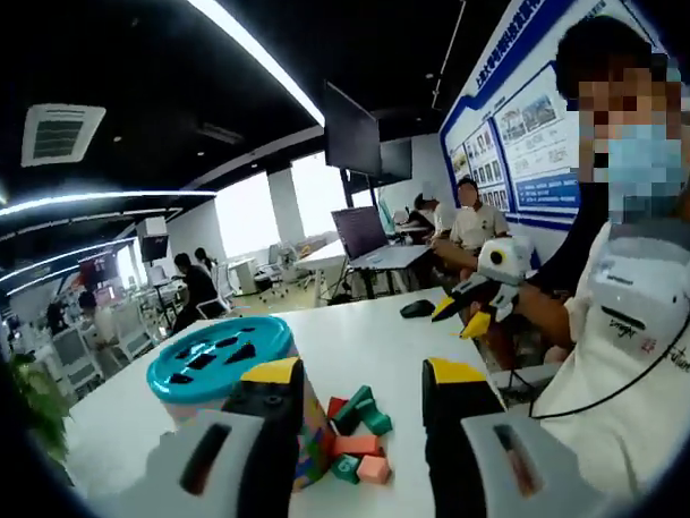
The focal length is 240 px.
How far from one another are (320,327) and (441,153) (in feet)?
14.66

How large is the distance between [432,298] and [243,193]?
5.36m

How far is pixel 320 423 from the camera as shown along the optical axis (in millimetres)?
229

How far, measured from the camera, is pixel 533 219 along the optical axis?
1640 millimetres

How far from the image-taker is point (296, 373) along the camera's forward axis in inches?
3.84

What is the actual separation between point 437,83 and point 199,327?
12.630 ft

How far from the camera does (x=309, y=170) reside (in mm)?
4693

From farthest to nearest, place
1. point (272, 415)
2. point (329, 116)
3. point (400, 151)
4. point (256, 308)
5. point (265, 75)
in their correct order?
point (256, 308), point (265, 75), point (400, 151), point (329, 116), point (272, 415)

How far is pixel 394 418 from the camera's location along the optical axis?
0.28 meters

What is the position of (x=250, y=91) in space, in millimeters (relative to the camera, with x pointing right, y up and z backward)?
(-1220, 2100, -2284)

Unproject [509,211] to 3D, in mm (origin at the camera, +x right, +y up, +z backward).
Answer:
(1776, 516, -2102)

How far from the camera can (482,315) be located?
0.29 m

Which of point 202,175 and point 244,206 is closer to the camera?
point 202,175

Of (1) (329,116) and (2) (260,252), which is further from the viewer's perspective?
(2) (260,252)

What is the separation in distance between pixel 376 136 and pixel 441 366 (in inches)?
47.55

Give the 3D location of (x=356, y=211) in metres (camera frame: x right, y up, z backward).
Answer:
(0.049, 0.210, -1.037)

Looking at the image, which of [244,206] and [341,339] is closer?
[341,339]

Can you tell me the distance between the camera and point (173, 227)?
5.45 meters

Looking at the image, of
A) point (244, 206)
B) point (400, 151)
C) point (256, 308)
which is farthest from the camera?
point (244, 206)

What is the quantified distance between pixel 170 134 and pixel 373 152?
3346mm

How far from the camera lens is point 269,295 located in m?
3.55

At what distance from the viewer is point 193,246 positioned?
5426mm

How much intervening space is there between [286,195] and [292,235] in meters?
0.87
